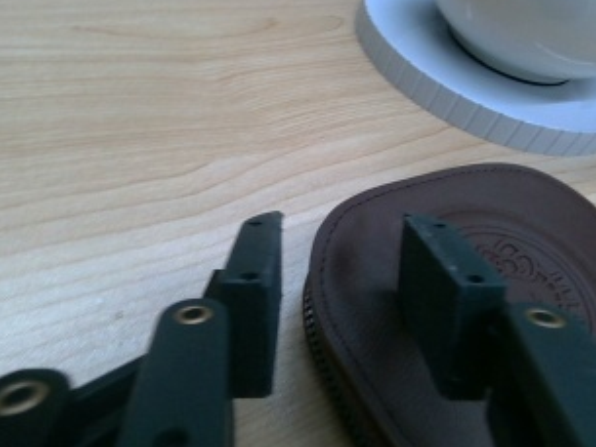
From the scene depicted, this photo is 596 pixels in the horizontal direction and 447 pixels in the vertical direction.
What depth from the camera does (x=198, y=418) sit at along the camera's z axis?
0.162 feet

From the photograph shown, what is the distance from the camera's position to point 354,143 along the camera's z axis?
0.601 ft

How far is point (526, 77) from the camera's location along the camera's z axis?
211 mm

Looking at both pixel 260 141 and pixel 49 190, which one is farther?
pixel 260 141

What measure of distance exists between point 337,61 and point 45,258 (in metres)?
0.163

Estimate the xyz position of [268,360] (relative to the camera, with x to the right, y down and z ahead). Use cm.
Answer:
(-0.5, 2.5, 7.7)

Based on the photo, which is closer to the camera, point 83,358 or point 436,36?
point 83,358

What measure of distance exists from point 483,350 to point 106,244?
11.0cm

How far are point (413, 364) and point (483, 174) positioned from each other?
0.075m

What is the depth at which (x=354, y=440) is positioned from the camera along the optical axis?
0.110 metres

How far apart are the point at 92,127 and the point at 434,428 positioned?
150 millimetres

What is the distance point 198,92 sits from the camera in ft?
0.599

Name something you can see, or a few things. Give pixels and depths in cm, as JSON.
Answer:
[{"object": "pouch", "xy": [520, 215], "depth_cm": 13.5}, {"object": "bowl", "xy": [561, 24], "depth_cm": 17.0}]

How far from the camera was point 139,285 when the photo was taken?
0.127m

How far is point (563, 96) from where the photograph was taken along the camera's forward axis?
8.50 inches

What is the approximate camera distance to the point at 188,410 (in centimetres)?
5.1

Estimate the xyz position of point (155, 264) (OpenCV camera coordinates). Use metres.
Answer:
(-0.044, 0.013, 0.132)

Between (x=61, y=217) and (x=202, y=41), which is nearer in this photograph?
(x=61, y=217)
